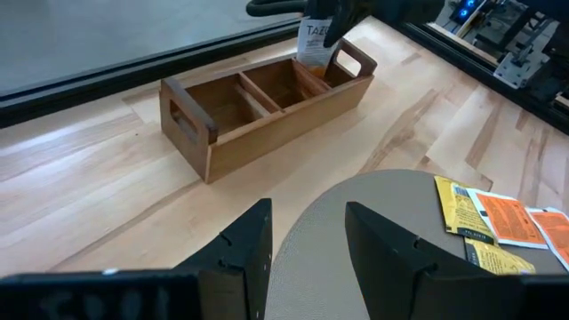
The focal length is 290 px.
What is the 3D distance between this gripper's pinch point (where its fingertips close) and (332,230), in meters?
0.16

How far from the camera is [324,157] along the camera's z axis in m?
0.32

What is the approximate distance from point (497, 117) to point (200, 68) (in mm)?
487

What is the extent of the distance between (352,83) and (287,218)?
18.1cm

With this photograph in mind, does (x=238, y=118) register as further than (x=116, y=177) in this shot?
Yes

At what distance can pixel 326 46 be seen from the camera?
330 millimetres

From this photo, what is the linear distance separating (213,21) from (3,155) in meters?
2.24

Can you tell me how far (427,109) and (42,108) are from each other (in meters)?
0.47

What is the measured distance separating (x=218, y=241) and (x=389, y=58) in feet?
1.76

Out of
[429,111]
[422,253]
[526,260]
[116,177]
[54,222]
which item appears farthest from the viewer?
[429,111]

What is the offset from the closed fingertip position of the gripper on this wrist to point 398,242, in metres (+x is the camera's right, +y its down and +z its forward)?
(0.018, 0.001, -0.036)

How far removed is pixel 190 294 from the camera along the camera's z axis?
3.6 centimetres

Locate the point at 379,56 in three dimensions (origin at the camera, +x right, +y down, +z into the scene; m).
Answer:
(0.166, -0.191, 0.515)

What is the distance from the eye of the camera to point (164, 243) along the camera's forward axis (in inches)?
8.48

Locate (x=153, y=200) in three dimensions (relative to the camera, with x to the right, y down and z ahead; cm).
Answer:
(-11.0, 3.1, 23.5)

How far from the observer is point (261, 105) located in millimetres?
283

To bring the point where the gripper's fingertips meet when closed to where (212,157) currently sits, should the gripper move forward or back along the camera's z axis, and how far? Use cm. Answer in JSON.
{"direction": "forward", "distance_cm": 12.6}

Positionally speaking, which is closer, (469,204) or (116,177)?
(116,177)

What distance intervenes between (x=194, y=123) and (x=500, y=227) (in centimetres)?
33.0

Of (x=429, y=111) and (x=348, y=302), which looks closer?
(x=348, y=302)

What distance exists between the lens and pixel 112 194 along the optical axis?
229mm

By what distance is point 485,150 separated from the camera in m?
0.41

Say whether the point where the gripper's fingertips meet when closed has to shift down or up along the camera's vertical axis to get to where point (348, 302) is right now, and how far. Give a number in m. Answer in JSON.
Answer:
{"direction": "down", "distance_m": 0.089}

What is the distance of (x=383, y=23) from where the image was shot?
62.5 centimetres

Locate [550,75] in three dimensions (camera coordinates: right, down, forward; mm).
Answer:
(470, -156, 507)

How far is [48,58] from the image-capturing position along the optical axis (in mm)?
1490

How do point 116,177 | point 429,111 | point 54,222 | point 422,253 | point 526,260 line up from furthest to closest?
point 429,111, point 526,260, point 116,177, point 54,222, point 422,253
